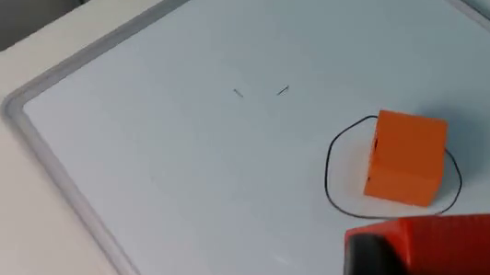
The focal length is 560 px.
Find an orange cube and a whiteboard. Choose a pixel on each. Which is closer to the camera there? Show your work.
Orange cube: at (406, 167), depth: about 39.6 cm
Whiteboard: at (167, 131), depth: about 47.7 cm
Compare the depths: 39.6 < 47.7
Answer: orange cube
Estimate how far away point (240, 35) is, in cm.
53.2
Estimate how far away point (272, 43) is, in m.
0.53
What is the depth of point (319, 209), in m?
0.44
